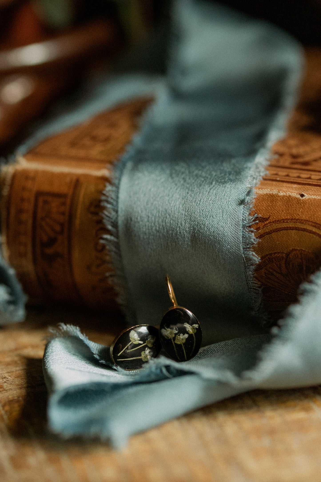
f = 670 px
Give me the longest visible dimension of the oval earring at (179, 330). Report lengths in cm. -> 2.4 cm or so.
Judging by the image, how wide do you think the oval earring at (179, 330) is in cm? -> The oval earring at (179, 330): about 1.2 cm.
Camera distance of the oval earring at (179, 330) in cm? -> 18.7 cm, roughly.
